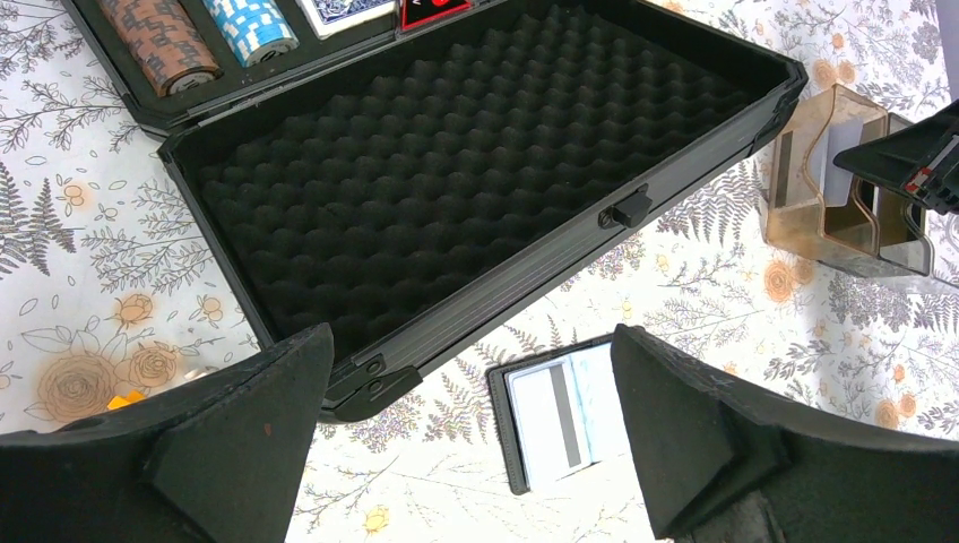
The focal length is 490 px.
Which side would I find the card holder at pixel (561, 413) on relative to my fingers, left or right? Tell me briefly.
Should be right.
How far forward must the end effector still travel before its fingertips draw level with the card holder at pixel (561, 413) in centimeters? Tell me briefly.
About 9.1 centimetres, forward only.
